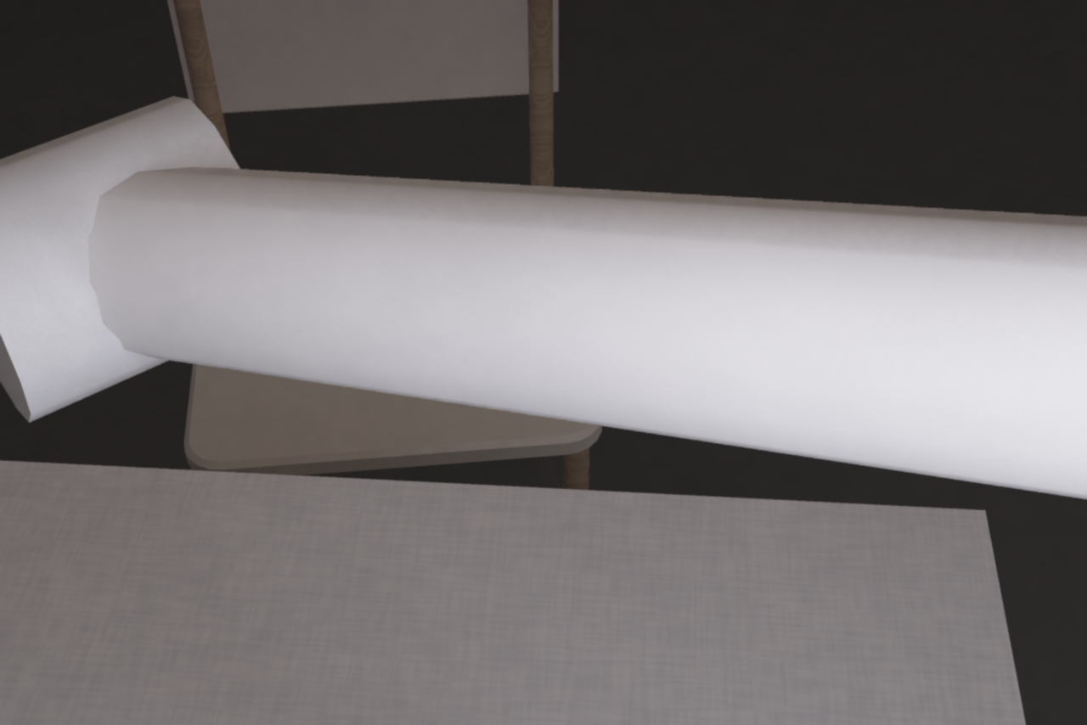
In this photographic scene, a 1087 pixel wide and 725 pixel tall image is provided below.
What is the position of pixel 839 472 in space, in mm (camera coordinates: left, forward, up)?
(-425, 2048, -158)

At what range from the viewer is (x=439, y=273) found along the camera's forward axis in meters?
0.32

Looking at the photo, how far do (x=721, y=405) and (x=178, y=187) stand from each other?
0.17 meters

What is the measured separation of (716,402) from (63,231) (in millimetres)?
190

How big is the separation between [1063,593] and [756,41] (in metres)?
1.38

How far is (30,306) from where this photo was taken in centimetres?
37.6

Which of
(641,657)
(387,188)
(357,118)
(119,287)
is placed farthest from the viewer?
(357,118)

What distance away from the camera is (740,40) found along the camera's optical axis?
2862 millimetres

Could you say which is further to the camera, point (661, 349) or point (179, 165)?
point (179, 165)

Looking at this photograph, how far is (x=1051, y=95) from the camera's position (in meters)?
2.72

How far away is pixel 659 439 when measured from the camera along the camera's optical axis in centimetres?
209.7

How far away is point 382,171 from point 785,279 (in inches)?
91.69

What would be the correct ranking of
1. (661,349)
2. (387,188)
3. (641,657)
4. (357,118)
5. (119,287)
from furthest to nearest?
(357,118) → (641,657) → (119,287) → (387,188) → (661,349)

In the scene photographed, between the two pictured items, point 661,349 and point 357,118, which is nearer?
point 661,349

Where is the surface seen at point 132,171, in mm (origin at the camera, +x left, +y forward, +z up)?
(113, 392, 53)

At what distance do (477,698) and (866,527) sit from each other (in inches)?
11.57

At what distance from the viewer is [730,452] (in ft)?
6.81

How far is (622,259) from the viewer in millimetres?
303

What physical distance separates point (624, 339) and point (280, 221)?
0.334 feet

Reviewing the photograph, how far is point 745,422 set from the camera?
0.30m

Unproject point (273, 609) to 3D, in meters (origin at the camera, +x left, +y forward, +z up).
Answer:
(0.177, 0.932, -0.161)

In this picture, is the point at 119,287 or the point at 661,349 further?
the point at 119,287

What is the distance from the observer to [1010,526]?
1.98 meters
